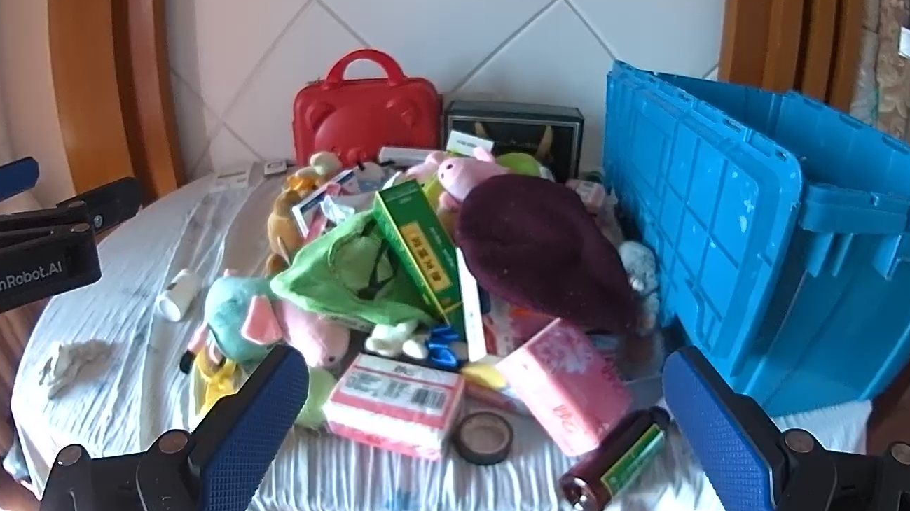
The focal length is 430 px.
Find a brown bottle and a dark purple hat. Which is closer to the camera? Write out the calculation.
Brown bottle: pixel (618, 459), depth ≈ 31.4 cm
Dark purple hat: pixel (537, 253), depth ≈ 44.2 cm
Depths: 31.4 < 44.2
Closer to the camera: brown bottle
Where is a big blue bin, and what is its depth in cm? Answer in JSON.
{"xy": [796, 249], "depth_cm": 24.7}
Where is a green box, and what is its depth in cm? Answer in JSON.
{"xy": [418, 249], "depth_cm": 46.3}
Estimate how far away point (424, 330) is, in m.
0.443
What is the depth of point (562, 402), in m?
0.343
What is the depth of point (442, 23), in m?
0.942
